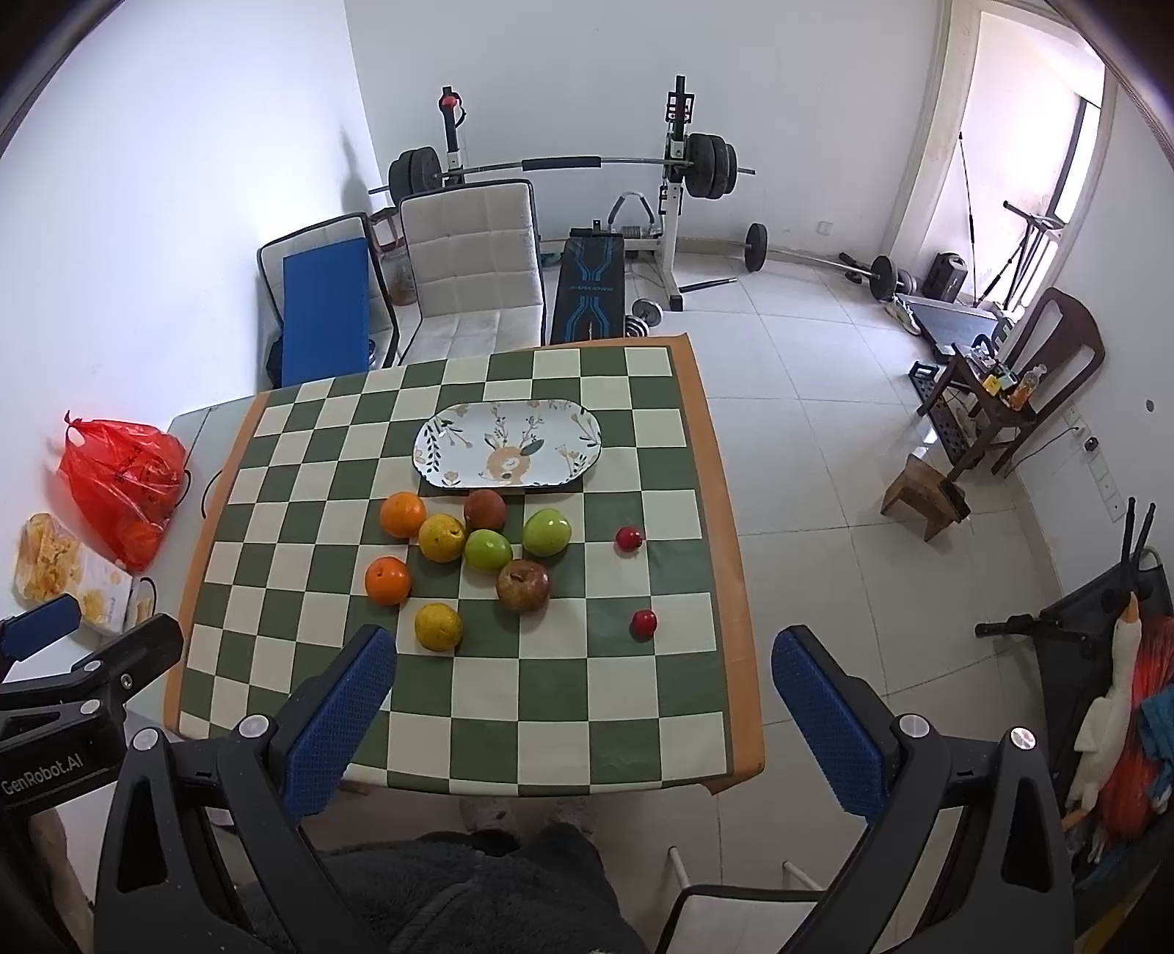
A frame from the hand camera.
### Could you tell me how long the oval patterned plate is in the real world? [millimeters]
273 mm

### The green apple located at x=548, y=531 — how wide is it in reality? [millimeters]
59 mm

